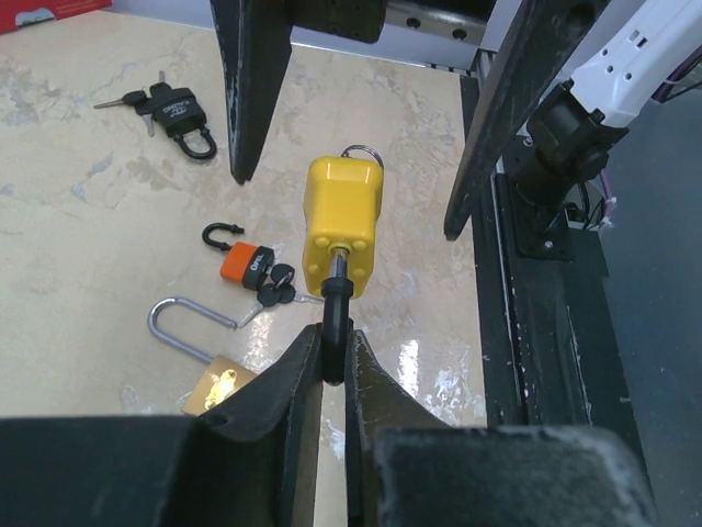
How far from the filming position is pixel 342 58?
646 millimetres

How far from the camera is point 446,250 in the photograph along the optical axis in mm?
499

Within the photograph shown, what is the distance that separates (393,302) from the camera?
0.456m

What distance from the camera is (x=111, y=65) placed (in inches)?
22.41

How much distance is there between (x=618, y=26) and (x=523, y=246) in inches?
16.62

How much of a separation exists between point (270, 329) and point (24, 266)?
0.820 ft

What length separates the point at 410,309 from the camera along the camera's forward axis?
45.5 centimetres

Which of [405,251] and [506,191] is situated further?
[506,191]

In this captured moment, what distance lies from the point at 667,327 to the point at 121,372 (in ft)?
1.884

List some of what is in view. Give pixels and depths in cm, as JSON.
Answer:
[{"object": "yellow block-shaped padlock", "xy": [342, 226], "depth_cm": 14.2}]

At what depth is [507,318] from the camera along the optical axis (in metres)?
0.469

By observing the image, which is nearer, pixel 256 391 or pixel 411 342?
pixel 256 391

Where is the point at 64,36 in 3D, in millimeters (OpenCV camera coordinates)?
(-405, -317, 583)

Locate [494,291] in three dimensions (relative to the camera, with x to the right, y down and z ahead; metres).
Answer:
(0.154, 0.028, 0.483)

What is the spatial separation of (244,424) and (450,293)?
41.9 centimetres

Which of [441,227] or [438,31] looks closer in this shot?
[438,31]

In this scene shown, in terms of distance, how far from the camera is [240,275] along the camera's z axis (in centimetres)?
42.4

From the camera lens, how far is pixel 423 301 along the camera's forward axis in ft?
1.515
